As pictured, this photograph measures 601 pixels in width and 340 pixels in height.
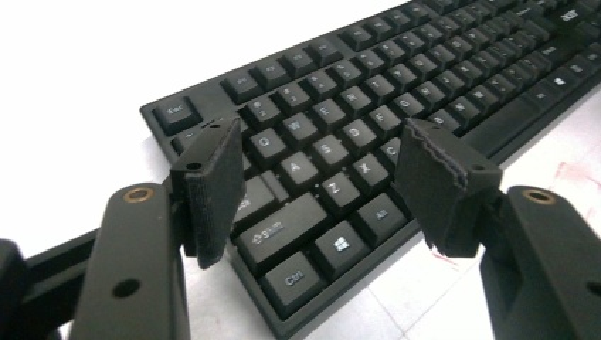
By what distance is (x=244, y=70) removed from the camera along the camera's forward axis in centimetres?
17.5

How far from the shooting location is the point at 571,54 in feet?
0.725

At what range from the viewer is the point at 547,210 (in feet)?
0.225

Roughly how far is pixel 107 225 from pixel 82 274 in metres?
0.011

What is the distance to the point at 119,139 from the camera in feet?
0.527

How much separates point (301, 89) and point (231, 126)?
0.077 metres

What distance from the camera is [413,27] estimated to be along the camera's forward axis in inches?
8.55

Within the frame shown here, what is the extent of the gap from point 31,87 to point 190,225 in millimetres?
163

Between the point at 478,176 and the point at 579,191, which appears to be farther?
the point at 579,191

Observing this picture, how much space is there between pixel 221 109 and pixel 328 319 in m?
0.112

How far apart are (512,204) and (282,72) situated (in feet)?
0.437

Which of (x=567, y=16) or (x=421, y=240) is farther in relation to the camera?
(x=567, y=16)

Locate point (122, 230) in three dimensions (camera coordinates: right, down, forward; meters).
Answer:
(-0.036, 0.013, 0.063)

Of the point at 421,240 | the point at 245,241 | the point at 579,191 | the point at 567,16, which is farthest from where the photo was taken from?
the point at 567,16

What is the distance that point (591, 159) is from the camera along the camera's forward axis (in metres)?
0.189

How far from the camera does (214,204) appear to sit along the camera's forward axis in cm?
8.1

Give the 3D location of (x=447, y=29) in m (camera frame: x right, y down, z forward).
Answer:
(0.103, -0.098, 0.212)

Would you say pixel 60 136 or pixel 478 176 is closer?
pixel 478 176

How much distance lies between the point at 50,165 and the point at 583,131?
31.5cm

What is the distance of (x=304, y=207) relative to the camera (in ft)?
0.439

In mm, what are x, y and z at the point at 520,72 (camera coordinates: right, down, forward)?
(144, -63, 198)

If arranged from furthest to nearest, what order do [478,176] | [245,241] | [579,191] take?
[579,191]
[245,241]
[478,176]

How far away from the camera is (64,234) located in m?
0.133
